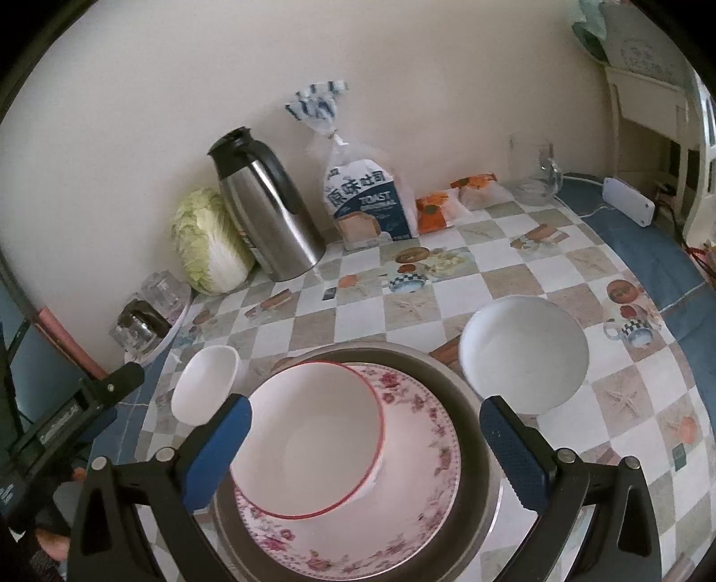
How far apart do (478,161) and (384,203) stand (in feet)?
0.770

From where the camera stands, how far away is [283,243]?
1.442 ft

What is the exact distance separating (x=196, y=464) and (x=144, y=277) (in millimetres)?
827

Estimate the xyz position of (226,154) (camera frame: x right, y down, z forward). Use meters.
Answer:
(-0.210, -0.248, 0.332)

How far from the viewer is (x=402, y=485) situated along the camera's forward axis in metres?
0.177

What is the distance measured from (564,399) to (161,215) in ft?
2.549

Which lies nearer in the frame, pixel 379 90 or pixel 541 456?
pixel 541 456

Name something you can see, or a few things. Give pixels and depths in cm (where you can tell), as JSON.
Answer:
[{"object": "round white bowl", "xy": [524, 354], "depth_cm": 21.8}, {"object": "grey metal basin", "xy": [447, 389], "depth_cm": 19.4}, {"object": "white power strip", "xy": [629, 202]}, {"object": "floral plate", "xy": [416, 452], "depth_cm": 18.8}, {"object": "small squarish white dish", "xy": [204, 383], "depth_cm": 32.3}, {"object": "red-rimmed white bowl", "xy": [313, 441]}]

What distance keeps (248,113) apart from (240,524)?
23.19 inches

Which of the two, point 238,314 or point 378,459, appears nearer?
point 378,459

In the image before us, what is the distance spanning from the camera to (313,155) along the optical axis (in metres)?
0.440

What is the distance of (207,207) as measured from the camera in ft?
1.315

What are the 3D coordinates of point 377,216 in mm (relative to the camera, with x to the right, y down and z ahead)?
(22, -153, 408)

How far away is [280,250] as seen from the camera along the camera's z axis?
445mm

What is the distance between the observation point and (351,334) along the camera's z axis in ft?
1.116

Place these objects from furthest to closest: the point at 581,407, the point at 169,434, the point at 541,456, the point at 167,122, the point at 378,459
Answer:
the point at 167,122, the point at 169,434, the point at 581,407, the point at 378,459, the point at 541,456

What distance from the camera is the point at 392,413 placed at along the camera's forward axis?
0.721ft

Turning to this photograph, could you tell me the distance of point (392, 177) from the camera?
355 mm
